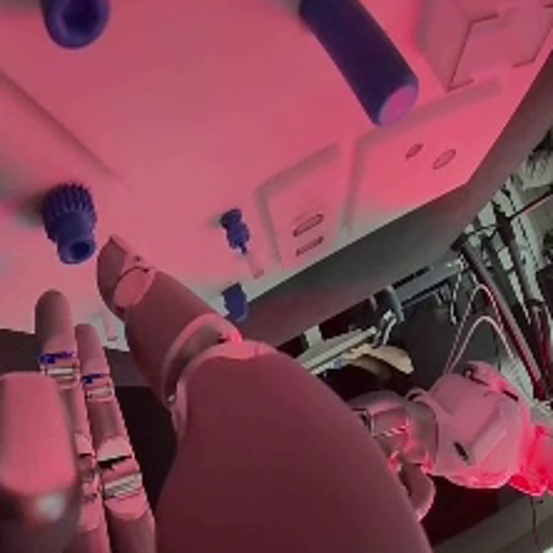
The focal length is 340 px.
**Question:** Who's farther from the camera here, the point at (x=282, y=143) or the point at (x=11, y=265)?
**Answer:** the point at (x=282, y=143)

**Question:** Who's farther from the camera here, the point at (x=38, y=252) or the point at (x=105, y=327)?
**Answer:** the point at (x=105, y=327)

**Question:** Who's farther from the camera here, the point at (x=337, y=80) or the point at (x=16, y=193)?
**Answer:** the point at (x=337, y=80)

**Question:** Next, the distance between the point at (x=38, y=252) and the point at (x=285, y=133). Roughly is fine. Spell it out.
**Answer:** thirteen centimetres

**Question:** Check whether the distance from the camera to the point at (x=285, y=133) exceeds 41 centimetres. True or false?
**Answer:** false

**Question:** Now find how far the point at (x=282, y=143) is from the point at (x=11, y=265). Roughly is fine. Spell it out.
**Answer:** fourteen centimetres

